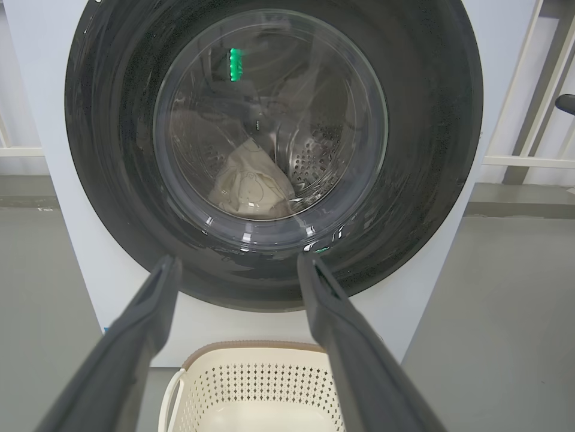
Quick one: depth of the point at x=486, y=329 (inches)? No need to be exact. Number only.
29
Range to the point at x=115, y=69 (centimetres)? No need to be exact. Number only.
27
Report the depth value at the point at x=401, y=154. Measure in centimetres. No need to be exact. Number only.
36
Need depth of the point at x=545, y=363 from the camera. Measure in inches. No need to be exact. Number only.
26
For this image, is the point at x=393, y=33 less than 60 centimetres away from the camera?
Yep.
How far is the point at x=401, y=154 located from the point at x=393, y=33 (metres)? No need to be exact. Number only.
0.13
